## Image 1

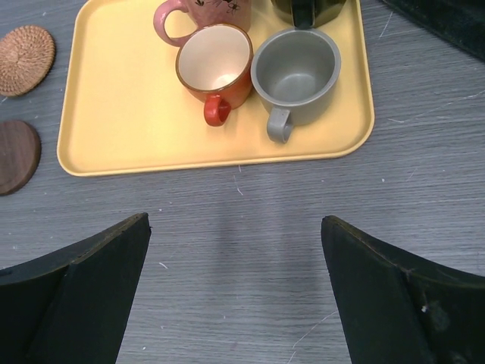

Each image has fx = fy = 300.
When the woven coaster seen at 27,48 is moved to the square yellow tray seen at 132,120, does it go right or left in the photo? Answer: right
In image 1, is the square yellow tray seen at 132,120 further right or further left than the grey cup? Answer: left
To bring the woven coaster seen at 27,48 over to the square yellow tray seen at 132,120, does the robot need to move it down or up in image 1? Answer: down
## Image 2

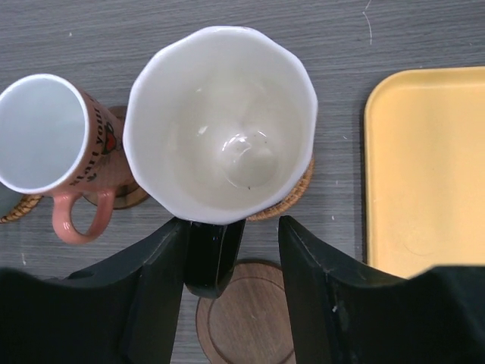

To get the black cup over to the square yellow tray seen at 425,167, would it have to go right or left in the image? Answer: right
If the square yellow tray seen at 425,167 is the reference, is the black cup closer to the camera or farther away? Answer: closer
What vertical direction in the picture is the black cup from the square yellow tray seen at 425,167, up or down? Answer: down
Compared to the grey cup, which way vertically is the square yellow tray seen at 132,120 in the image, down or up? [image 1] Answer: down
